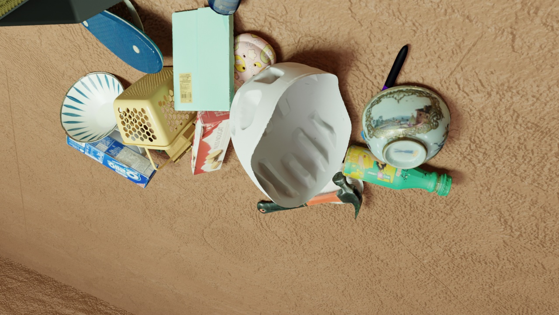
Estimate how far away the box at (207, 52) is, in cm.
74.3
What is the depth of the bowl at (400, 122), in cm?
71.4
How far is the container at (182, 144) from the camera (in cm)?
99.5
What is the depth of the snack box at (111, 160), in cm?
102.3
